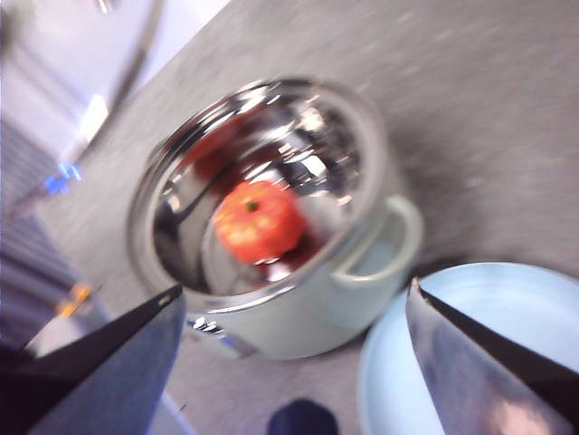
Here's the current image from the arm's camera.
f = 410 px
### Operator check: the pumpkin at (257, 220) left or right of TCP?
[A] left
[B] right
A

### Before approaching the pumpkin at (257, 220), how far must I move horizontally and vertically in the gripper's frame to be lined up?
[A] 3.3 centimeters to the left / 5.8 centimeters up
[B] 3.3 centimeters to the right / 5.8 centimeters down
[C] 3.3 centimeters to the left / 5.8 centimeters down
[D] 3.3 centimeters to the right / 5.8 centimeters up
C

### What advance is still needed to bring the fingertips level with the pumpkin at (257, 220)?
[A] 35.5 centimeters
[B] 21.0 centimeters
B

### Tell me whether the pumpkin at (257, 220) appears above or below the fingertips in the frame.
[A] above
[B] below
A

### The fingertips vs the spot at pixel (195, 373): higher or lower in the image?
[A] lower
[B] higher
B

